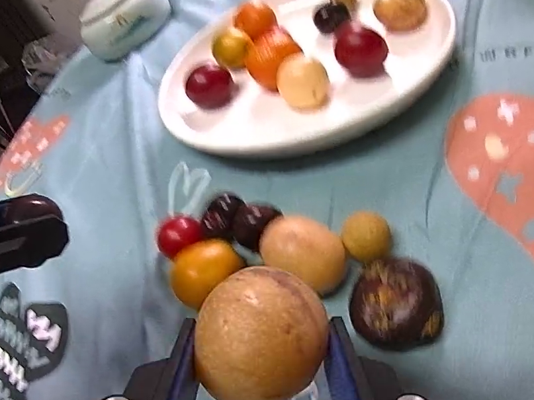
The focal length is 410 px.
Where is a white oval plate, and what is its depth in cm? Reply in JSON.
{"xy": [257, 124], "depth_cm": 30.0}
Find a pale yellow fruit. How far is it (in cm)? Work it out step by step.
Pixel: (302, 77)
Opposite edges: (276, 82), (329, 82)
Size in pixels = 329 - 276 = 53 px
Actual size ≈ 3.7 cm
Depth = focal length × actual size / size in pixels = 410 × 3.7 / 53 = 28.6 cm
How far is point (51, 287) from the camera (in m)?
0.31
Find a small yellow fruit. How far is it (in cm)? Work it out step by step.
Pixel: (368, 235)
Opposite edges: (343, 243), (389, 229)
Size in pixels = √((389 - 343)² + (243 - 229)²) = 48 px
Actual size ≈ 2.5 cm
Depth = focal length × actual size / size in pixels = 410 × 2.5 / 48 = 21.4 cm
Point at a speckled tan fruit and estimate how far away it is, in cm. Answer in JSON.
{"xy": [261, 336], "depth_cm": 9.7}
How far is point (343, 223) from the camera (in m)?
0.21
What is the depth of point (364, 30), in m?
0.26
